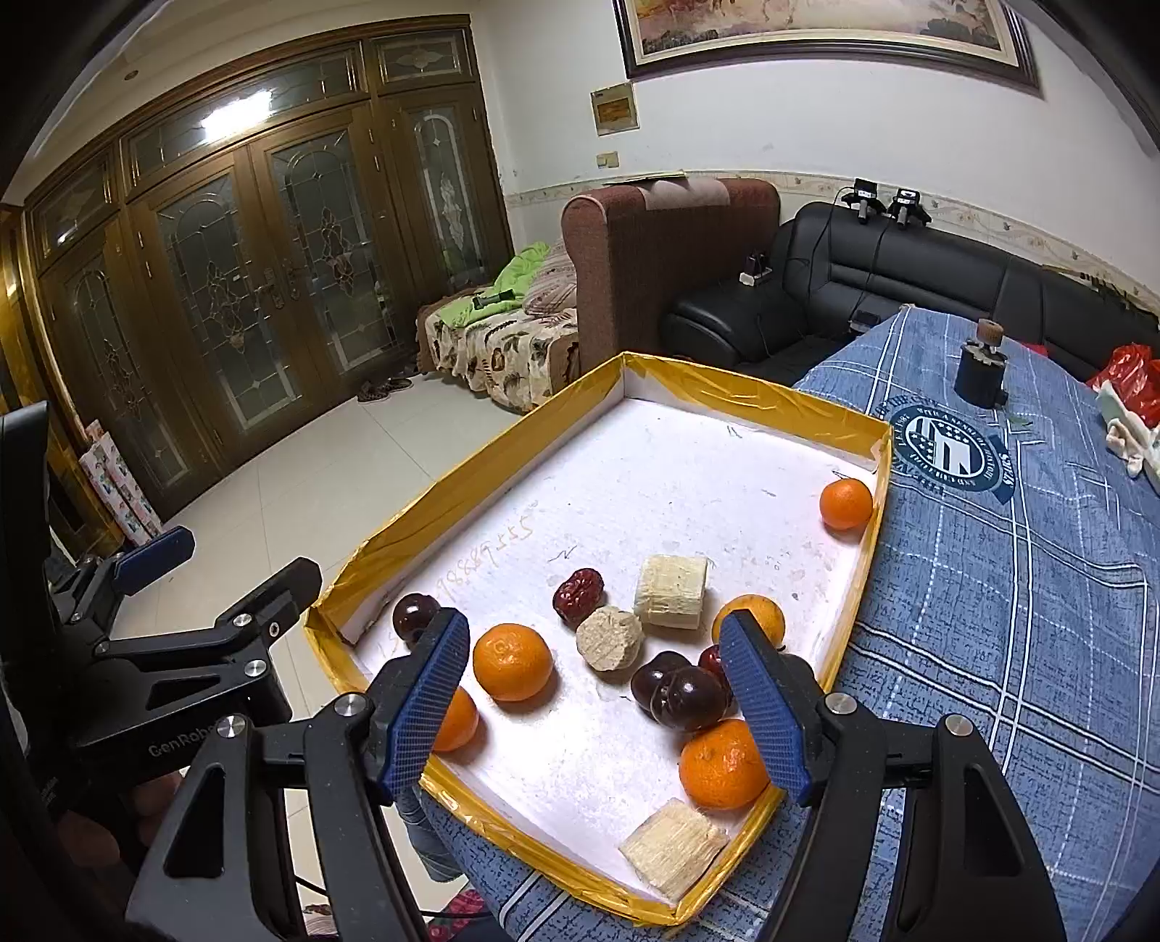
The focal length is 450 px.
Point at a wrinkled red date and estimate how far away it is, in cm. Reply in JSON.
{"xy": [578, 594], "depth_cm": 22.0}
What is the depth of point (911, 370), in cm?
39.5
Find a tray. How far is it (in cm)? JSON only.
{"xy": [465, 478], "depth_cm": 27.7}
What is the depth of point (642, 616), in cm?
20.6
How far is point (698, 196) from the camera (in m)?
1.170
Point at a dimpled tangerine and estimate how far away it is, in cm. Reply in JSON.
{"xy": [512, 661], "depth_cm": 18.2}
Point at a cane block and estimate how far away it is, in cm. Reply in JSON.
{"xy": [675, 845], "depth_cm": 11.6}
